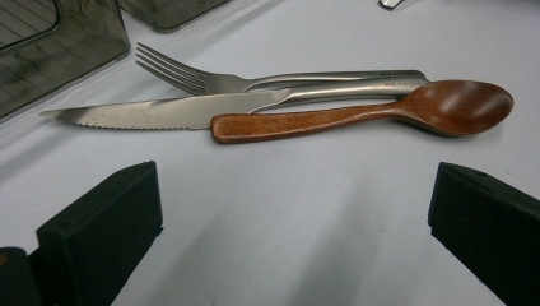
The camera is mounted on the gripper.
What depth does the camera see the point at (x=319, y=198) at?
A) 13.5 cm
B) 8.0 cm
A) 13.5 cm
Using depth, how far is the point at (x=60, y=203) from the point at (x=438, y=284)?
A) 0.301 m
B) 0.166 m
B) 0.166 m
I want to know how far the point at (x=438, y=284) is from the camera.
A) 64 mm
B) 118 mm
B) 118 mm
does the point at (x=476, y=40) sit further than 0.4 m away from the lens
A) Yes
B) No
B) No
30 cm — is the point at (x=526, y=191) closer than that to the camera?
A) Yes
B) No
A) Yes
